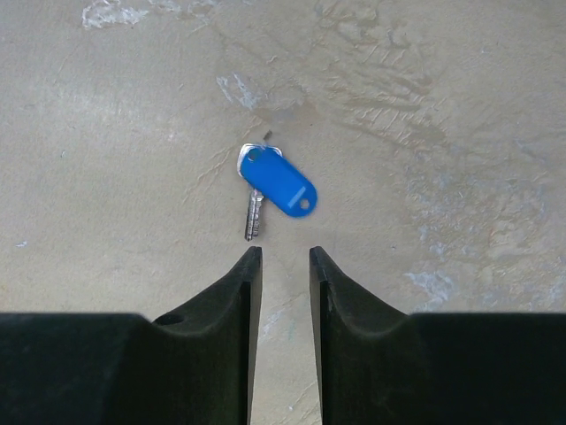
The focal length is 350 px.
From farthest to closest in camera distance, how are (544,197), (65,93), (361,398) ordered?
(544,197)
(65,93)
(361,398)

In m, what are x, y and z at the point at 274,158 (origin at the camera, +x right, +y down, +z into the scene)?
(-0.008, -0.031, 0.184)

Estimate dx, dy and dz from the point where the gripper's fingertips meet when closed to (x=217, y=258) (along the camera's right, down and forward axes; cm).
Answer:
(-4.1, 0.8, 5.4)

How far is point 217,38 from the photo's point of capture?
18.0 cm

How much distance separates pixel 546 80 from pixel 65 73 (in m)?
0.26

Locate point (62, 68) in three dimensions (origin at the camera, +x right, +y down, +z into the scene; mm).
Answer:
(-119, -78, 180)

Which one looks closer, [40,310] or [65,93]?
[65,93]

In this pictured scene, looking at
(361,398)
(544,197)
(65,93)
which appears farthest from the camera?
(544,197)

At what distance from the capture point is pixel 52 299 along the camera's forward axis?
0.20 metres

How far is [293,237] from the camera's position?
20.3cm

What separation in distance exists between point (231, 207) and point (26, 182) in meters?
0.11

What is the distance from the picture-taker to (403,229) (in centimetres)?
20.4

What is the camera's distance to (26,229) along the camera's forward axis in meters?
0.20

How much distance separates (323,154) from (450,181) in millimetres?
76

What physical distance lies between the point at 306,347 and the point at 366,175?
4.41 inches

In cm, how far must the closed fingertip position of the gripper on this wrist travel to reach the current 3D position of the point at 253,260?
2.8

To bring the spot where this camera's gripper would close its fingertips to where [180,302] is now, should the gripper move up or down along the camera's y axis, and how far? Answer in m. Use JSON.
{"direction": "down", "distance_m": 0.035}

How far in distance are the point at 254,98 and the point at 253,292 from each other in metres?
0.12

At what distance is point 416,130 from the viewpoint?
0.19 metres

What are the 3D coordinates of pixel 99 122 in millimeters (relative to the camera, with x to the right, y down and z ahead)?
(-102, -51, 186)

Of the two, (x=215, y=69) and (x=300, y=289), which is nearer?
(x=215, y=69)

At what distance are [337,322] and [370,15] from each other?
170 mm

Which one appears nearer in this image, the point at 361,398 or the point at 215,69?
the point at 361,398

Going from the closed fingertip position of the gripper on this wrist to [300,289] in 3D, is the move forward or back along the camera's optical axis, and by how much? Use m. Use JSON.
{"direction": "forward", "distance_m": 0.060}

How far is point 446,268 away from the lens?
0.689 ft

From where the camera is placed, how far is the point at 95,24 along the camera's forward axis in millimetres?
176

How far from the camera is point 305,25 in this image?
0.18 metres
